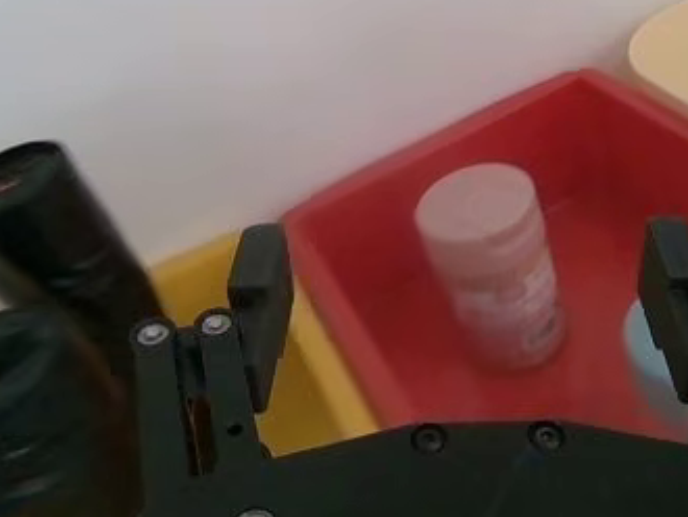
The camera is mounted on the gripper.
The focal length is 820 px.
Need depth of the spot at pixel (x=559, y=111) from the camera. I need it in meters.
0.424 m or so.
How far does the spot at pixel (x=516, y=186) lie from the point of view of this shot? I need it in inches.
I'd estimate 13.3 in.
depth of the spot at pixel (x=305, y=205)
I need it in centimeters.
I'd say 40.7 cm.
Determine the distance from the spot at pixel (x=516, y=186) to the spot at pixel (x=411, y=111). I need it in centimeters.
~9.2 cm
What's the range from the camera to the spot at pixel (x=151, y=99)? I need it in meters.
About 0.357 m.
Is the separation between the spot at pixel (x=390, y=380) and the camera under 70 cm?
Yes.
